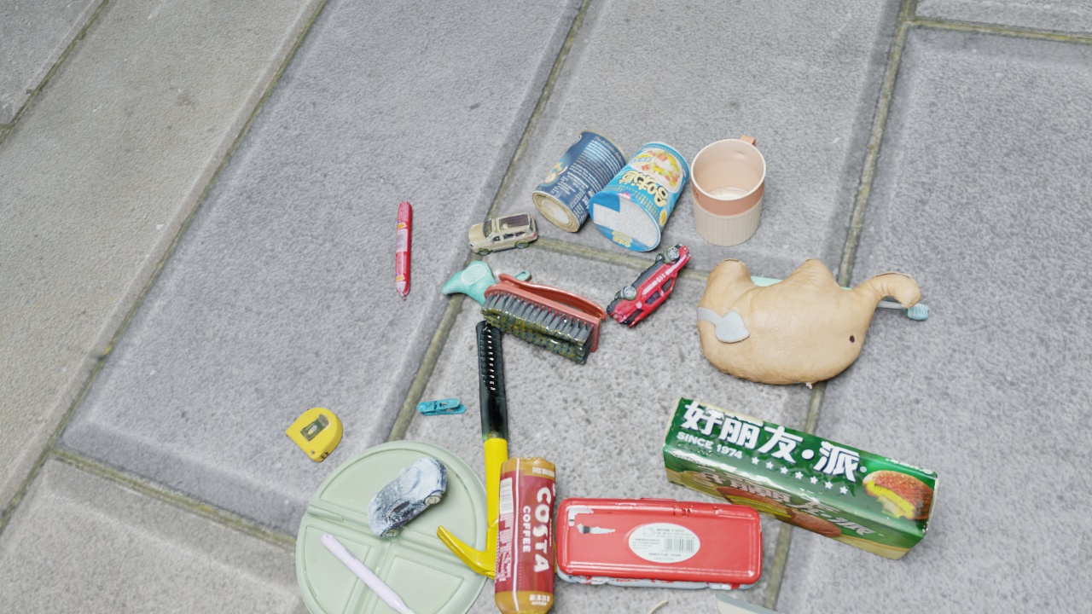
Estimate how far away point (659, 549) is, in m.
0.75
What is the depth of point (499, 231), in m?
0.98
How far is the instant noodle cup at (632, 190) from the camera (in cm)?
95.7
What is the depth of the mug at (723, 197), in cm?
92.4
